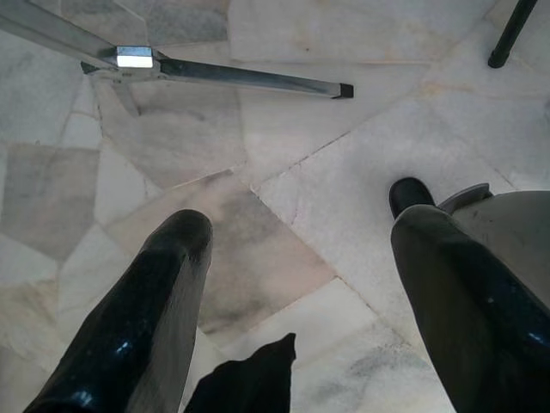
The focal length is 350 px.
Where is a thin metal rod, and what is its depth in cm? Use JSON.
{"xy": [23, 19], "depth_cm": 24.6}
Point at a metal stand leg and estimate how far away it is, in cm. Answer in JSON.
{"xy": [503, 46], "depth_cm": 51.4}
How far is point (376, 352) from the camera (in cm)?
65.1
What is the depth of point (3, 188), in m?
0.802
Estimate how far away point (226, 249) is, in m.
0.686
